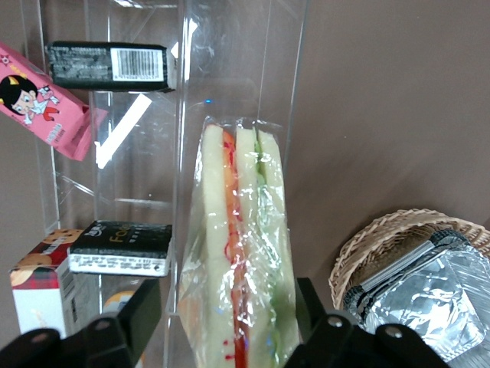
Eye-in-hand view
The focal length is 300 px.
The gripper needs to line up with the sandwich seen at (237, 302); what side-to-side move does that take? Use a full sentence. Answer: Measured sideways from the fingers, the position of the sandwich is 5 mm to the right.
